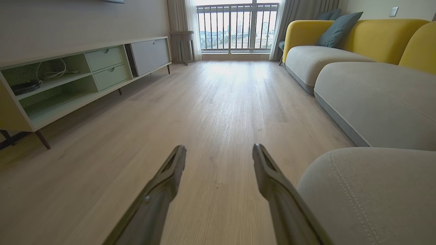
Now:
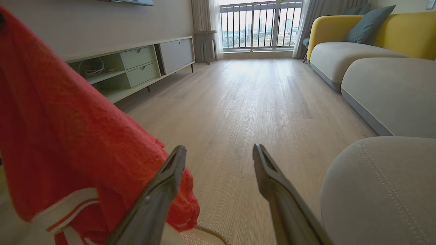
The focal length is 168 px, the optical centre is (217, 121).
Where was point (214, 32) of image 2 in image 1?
[191, 32]
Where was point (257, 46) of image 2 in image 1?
[235, 47]
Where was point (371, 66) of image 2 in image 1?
[341, 71]
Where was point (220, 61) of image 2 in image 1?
[198, 62]
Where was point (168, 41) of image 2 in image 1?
[140, 41]
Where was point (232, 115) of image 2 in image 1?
[209, 120]
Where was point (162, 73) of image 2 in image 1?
[135, 75]
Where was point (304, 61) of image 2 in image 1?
[280, 64]
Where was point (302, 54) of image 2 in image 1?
[278, 56]
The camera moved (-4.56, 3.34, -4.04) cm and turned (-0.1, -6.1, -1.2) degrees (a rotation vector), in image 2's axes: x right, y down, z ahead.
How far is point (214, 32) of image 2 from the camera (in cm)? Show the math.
Match in image 1: (191, 32)
Lens distortion: small
With the camera's turn undone = (191, 32) rotated by (0.1, 6.1, 1.2) degrees = (211, 32)
Disparity in x = 211 − 214 = -3 px, too small to triangulate
Estimated depth ≈ 298.4 cm
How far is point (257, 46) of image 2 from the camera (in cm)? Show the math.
Match in image 1: (235, 47)
Lens distortion: small
With the camera's turn undone = (235, 47) rotated by (0.1, 6.1, 1.2) degrees = (255, 46)
Disparity in x = 255 − 257 = -2 px, too small to triangulate
Estimated depth ≈ 352.5 cm
